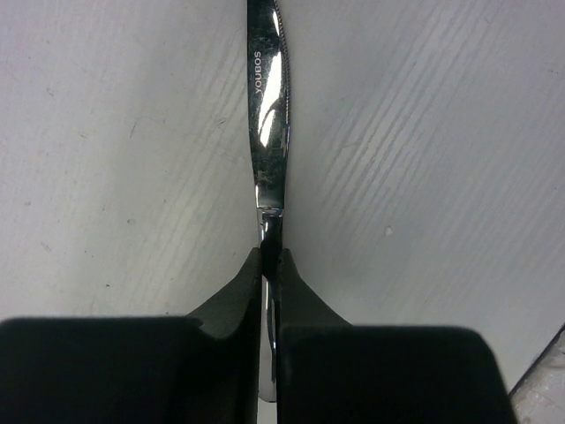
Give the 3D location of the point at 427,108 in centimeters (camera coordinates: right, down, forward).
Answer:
(5.4, -4.1, 13.1)

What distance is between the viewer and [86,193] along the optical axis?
0.478 feet

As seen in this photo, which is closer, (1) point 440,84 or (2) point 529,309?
(1) point 440,84

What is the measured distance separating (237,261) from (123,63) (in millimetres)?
91

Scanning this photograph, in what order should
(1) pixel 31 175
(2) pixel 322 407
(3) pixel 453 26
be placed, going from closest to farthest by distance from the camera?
(2) pixel 322 407, (3) pixel 453 26, (1) pixel 31 175

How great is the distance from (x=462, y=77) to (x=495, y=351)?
0.125 m

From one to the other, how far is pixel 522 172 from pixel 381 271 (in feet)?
0.226

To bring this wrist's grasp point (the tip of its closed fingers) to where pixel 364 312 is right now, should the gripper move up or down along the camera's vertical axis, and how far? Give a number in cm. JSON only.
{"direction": "down", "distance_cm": 2.0}

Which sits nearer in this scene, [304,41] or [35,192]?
[304,41]

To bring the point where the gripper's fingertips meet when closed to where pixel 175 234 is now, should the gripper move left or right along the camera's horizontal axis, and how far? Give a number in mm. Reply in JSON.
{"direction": "left", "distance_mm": 41}

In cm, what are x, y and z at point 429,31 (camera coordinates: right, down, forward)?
(5.1, -6.7, 12.4)

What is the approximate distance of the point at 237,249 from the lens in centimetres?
15.1

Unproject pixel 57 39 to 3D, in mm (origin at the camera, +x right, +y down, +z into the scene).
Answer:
(-87, -66, 129)

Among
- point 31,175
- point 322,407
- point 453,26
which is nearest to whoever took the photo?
point 322,407

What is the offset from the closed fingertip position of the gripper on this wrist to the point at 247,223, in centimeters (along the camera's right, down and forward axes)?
(-0.9, -2.1, -0.1)

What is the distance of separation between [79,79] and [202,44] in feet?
0.166

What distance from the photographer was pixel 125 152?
0.140 meters

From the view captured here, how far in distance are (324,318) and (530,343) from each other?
0.446 feet

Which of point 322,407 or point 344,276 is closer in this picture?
point 322,407

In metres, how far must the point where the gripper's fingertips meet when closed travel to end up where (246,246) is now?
0.014

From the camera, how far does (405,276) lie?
0.151 meters

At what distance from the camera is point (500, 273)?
14.9 cm

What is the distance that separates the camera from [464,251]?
0.483ft

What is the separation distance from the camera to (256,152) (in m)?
0.133

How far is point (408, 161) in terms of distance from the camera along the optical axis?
5.40 inches

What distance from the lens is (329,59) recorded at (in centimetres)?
12.8

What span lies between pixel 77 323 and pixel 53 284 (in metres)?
0.154
